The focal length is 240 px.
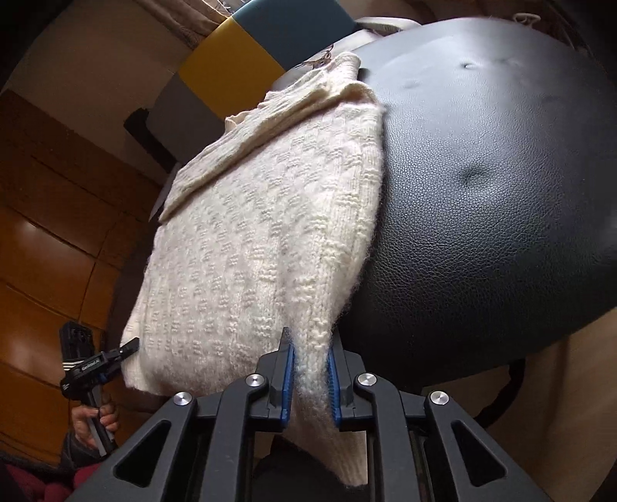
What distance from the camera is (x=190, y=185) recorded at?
1.188ft

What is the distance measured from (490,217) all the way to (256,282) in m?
0.160

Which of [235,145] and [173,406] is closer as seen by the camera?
[173,406]

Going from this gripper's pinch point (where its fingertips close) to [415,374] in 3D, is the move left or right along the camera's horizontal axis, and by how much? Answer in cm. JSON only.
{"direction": "right", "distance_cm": 5.1}

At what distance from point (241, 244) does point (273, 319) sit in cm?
9.5

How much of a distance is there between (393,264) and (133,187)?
1780mm

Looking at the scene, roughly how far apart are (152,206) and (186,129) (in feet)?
2.298

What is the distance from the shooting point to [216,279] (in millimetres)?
215

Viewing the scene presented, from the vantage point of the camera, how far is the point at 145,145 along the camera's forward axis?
1.011m

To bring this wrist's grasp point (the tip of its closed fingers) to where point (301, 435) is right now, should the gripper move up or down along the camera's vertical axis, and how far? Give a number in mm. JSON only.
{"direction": "down", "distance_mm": 58}

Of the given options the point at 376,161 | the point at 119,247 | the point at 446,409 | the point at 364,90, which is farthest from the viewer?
the point at 119,247

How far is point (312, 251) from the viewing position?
0.452 feet

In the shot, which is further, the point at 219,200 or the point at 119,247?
the point at 119,247

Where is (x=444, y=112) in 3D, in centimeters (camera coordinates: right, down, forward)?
(11.2, -12.8, 13.7)

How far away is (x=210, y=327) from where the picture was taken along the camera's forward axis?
0.622 feet

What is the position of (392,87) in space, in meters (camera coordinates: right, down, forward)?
(0.094, -0.201, 0.191)

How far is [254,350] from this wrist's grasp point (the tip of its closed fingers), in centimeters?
4.4

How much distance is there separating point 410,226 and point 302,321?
0.081m

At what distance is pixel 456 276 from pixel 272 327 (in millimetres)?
110

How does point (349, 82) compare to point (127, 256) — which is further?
point (127, 256)

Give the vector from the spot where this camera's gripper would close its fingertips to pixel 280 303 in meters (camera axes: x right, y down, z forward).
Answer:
(-0.018, -0.016, 0.017)

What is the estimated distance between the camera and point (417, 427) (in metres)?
0.061

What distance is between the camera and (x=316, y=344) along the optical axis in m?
0.109

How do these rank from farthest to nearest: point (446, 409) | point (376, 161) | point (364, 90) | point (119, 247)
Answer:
point (119, 247), point (364, 90), point (376, 161), point (446, 409)

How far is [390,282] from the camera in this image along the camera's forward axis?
0.122 m

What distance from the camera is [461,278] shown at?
9.8 centimetres

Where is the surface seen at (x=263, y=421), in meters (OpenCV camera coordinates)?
(-0.014, 0.050, 0.067)
